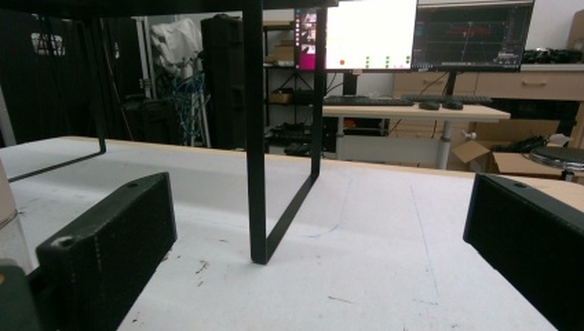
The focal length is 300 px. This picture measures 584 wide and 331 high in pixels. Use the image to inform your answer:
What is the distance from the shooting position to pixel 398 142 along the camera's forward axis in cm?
167.4

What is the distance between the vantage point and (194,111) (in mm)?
2364

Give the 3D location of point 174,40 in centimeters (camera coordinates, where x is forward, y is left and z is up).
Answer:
(263.4, 103.9, 109.5)

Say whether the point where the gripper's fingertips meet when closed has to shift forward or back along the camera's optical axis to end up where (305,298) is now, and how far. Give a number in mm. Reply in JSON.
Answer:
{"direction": "forward", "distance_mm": 73}

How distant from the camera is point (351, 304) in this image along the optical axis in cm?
18.1

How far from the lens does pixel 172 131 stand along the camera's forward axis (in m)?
2.117

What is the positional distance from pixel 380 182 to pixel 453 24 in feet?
4.791

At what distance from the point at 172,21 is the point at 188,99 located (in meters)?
1.054

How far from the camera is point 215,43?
7.723ft

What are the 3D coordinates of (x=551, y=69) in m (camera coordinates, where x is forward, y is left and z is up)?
(2.146, -1.877, 0.686)

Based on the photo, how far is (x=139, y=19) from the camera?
2.325 metres

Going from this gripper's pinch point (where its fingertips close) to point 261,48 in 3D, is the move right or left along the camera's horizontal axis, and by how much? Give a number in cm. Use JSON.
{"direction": "left", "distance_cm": 2.7}

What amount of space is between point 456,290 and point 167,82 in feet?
9.323

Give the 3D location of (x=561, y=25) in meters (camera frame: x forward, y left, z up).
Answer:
(2.433, -2.199, 1.134)

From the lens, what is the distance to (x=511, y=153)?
1.966m

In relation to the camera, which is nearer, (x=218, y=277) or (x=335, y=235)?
(x=218, y=277)

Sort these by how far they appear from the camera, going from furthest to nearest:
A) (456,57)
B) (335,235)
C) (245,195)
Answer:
(456,57)
(245,195)
(335,235)

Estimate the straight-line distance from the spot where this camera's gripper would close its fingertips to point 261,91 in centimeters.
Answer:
8.7

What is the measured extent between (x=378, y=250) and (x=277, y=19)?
3304 mm

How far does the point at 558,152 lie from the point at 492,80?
1.000 m

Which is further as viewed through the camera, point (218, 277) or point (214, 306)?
point (218, 277)

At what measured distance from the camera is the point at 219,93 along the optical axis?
8.028 feet

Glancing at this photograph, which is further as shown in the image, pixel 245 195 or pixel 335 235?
pixel 245 195

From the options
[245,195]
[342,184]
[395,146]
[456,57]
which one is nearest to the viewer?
[245,195]

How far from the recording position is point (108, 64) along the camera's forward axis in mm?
1263

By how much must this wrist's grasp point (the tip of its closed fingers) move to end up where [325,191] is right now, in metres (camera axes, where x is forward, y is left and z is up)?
(0.231, -0.030, -0.024)

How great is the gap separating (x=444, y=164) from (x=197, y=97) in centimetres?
183.1
